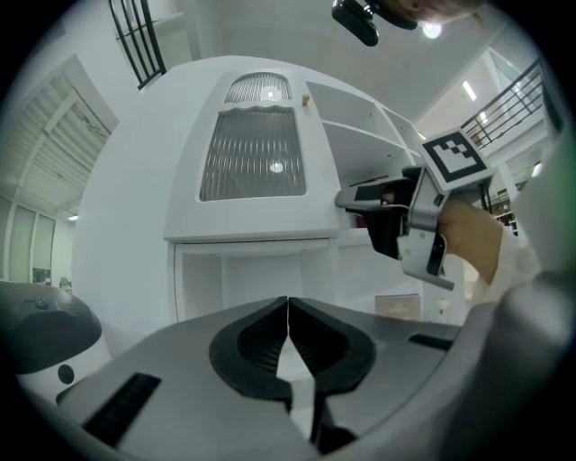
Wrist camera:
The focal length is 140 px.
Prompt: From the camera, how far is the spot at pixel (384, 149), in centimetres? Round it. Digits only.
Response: 41

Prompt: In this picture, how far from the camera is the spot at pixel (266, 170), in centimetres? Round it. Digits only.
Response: 24

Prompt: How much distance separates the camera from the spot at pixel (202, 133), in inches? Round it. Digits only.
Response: 9

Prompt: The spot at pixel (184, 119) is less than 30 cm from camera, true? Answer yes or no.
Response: No.

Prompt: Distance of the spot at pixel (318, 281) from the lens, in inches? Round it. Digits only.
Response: 12

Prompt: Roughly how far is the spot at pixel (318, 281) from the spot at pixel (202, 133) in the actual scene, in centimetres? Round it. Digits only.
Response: 43

